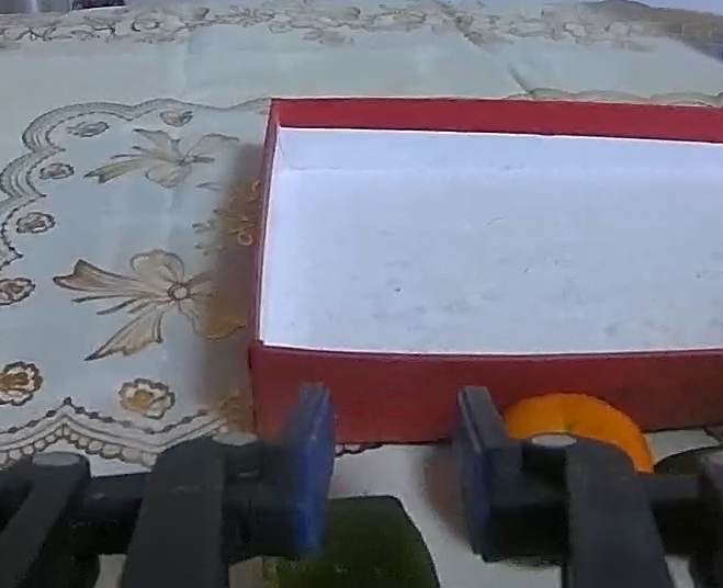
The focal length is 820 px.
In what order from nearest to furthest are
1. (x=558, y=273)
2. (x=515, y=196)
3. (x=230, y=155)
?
(x=558, y=273)
(x=515, y=196)
(x=230, y=155)

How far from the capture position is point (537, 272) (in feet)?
1.016

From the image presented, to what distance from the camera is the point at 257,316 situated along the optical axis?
22.8cm

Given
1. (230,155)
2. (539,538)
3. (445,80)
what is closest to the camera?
(539,538)

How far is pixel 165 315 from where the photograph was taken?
0.922 feet

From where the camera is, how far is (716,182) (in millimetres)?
381

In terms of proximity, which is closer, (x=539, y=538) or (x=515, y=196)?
(x=539, y=538)

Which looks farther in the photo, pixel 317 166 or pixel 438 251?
pixel 317 166

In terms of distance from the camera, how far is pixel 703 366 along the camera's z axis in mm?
218

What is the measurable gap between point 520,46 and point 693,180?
0.233 metres

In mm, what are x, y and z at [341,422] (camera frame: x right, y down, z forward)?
(-6, 36, 225)

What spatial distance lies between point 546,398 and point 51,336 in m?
0.166

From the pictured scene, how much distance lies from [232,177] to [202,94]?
114 mm

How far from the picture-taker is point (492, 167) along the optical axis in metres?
0.381

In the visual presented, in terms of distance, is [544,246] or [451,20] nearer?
[544,246]

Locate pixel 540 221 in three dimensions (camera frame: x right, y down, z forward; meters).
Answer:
(0.076, -0.031, 0.343)

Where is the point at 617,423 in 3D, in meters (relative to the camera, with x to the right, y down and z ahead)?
(0.063, 0.033, 0.196)

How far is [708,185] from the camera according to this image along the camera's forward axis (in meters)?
0.378

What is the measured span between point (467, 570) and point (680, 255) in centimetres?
18.7

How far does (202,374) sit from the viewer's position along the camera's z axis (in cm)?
25.5

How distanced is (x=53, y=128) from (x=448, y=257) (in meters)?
0.236

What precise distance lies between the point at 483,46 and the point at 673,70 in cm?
14.3

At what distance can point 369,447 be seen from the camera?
23.2cm
